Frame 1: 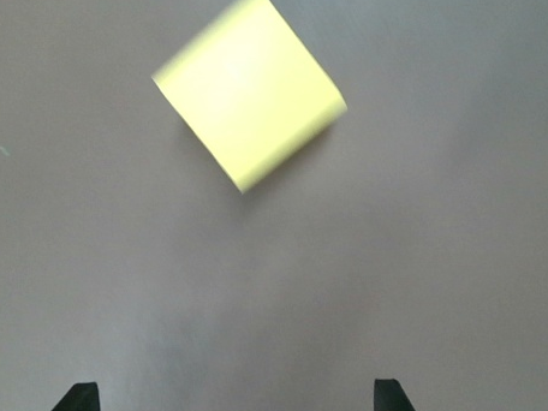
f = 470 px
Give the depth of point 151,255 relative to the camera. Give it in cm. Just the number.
28.2
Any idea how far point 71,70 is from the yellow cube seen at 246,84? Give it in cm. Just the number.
12.0
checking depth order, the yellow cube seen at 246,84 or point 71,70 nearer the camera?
yellow cube seen at 246,84
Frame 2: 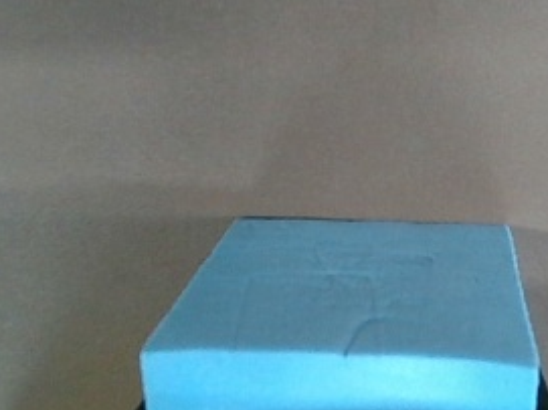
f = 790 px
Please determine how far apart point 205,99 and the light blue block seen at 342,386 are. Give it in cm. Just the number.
7.4
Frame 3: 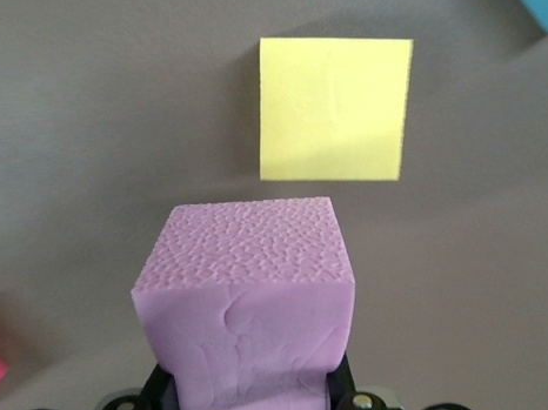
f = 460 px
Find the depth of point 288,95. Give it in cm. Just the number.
18.4
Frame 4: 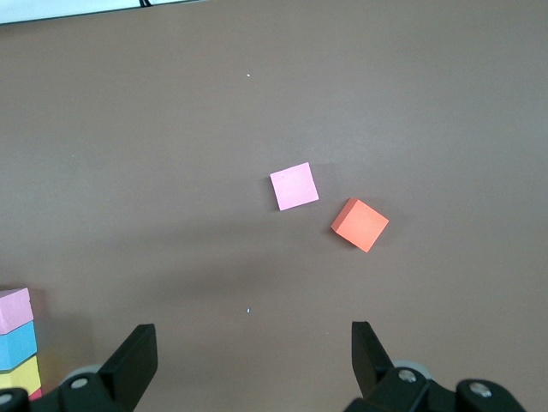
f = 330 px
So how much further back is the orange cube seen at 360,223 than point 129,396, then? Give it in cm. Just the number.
39.4
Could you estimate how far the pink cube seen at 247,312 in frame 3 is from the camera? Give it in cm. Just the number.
12.6
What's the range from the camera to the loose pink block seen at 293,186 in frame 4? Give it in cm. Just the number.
51.6
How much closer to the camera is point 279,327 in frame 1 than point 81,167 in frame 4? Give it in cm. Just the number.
29.8
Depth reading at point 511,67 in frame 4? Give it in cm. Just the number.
54.7
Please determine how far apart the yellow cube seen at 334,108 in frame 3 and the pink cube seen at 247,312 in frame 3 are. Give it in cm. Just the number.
9.7
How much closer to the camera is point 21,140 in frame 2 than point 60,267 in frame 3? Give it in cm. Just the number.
9.8
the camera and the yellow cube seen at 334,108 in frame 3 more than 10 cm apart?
yep
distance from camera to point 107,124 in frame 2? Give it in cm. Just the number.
17.6
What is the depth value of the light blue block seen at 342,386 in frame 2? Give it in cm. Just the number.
11.9
